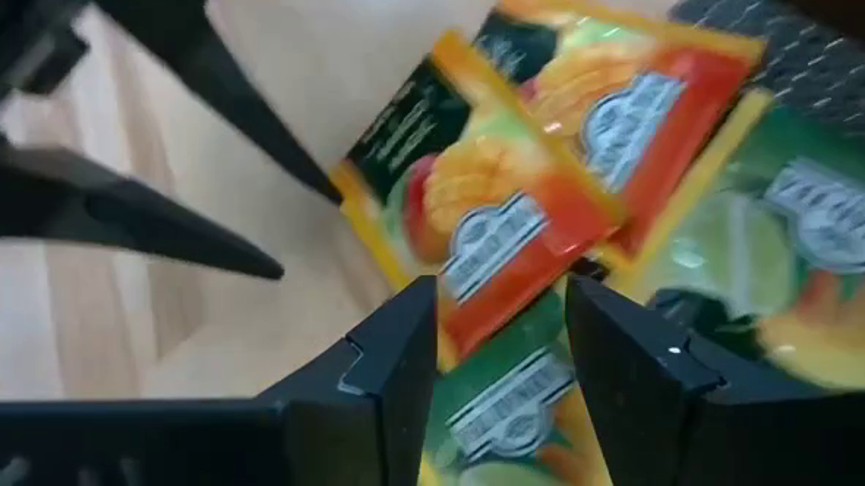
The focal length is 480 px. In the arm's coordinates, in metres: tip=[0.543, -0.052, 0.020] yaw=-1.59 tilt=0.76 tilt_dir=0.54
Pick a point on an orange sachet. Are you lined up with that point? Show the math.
Orange sachet: at (521, 215)
Spot straight below the gripper: (529, 305)
Offset right in the image ≈ 0.000 m
Offset up in the image ≈ 0.023 m
Image right, in the arm's axes = (cos(yaw), sin(yaw)) = (cos(-1.59), sin(-1.59)) = (-0.019, -1.000)
Image up, in the arm's axes = (-sin(yaw), cos(yaw)) = (1.000, -0.019)
Move = offset right × image right + offset up × image up = 0.000 × (-0.019, -1.000) + 0.023 × (1.000, -0.019) = (0.023, 0.000) m
New position = tip + move = (0.543, -0.052) + (0.023, 0.000) = (0.566, -0.052) m
Length of the move = √(0.023² + 0.000²) = 0.023 m
Lined up (within 0.02 m)? 0.023 ≥ 0.02, so no
